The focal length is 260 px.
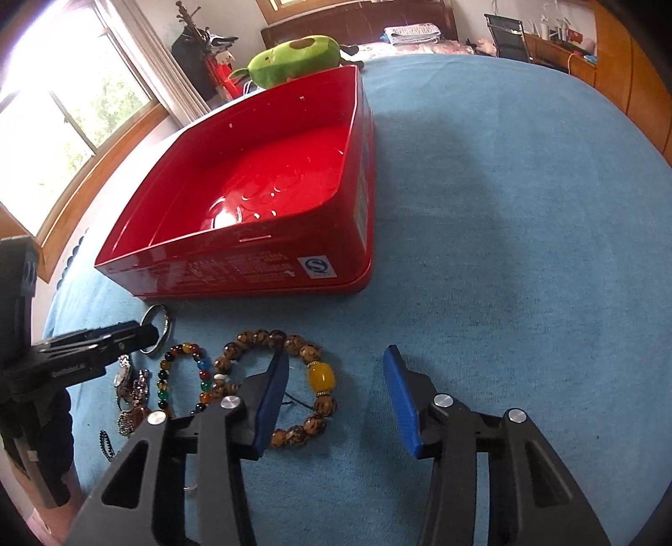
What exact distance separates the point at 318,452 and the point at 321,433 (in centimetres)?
1.1

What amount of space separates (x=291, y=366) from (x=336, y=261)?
0.209 feet

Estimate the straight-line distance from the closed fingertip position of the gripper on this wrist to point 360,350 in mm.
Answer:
13

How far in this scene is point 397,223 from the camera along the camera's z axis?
16.3cm

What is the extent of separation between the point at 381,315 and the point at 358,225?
5.0 centimetres

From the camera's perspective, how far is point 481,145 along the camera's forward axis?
178mm

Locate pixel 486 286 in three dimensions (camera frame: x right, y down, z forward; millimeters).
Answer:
(84, 0, 126)

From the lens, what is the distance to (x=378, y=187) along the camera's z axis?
0.604 ft

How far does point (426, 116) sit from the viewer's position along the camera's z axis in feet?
0.713

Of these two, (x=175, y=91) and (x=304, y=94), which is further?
(x=175, y=91)

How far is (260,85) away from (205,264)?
1.536 ft

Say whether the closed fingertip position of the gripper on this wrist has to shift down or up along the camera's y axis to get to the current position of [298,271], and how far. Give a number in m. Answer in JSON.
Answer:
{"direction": "up", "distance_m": 0.045}

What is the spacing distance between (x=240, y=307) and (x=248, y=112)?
0.241 m

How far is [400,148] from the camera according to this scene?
20.1cm

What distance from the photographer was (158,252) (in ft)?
0.418

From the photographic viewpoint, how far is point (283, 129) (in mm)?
267

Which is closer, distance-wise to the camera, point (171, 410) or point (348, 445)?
point (348, 445)

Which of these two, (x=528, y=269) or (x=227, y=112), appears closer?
(x=528, y=269)

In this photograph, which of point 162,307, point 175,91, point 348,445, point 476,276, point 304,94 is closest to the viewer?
point 348,445

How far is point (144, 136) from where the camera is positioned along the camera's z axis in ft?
3.868

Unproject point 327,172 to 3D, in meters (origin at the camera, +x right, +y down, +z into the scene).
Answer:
(-0.007, -0.100, 0.211)

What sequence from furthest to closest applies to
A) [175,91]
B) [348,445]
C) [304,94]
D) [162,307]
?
1. [175,91]
2. [304,94]
3. [162,307]
4. [348,445]

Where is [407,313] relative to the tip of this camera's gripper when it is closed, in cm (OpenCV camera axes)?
(3.7, -2.2, 0.4)

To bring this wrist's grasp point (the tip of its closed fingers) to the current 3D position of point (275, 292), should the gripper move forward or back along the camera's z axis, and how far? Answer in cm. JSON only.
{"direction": "forward", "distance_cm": 2.6}

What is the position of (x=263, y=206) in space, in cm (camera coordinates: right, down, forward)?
(-6.3, -7.1, 21.4)

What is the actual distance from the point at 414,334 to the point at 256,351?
3.65 inches

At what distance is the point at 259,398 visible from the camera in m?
0.079
